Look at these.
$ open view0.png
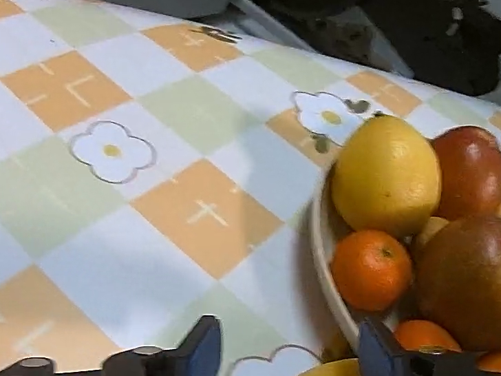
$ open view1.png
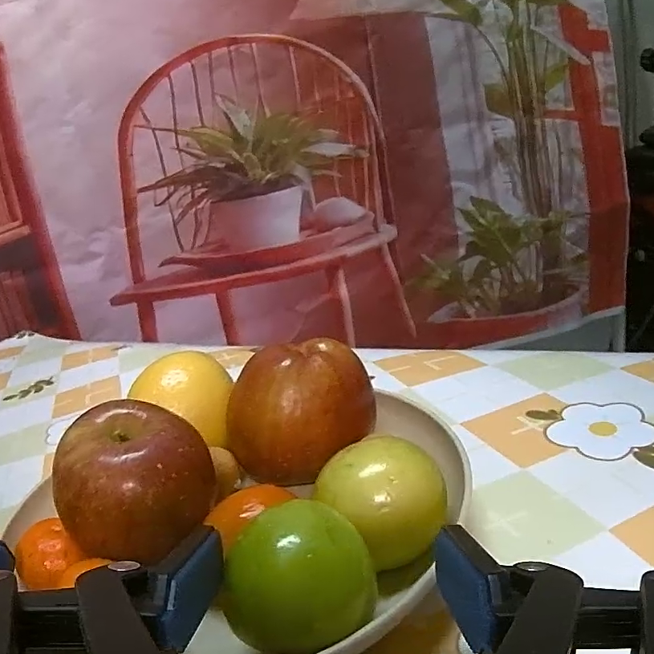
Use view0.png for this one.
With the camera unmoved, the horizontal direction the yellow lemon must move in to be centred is left.
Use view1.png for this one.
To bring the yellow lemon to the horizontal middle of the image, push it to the right.
